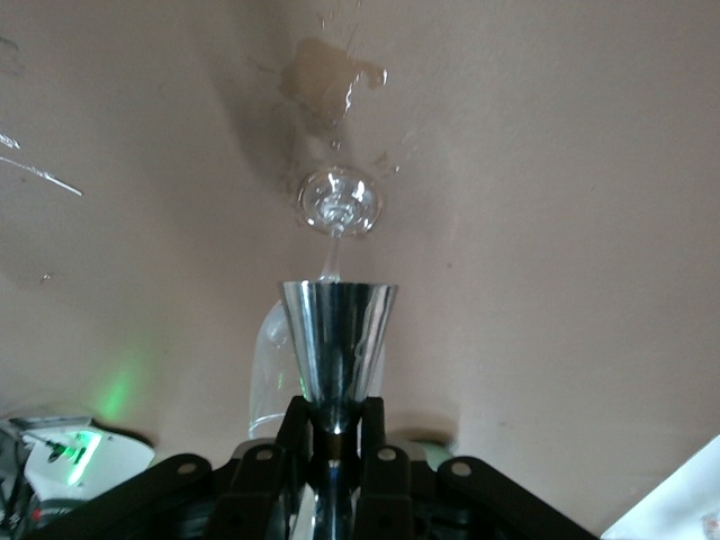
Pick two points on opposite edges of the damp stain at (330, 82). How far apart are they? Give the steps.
True span ≈ 4.8 cm
Endpoints: (311, 115), (348, 53)
Span in the image = √((348 - 311)² + (115 - 53)²) = 72 px
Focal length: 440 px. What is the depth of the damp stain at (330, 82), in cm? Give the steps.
Distance = focal length · true span / span in the image = 440 · 4.8 / 72 = 29.3 cm
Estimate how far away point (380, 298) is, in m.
0.133
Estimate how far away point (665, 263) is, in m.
0.385
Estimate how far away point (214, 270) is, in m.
0.429
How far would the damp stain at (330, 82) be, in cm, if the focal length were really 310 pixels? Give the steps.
Distance = focal length · true span / span in the image = 310 · 4.8 / 72 = 20.7 cm
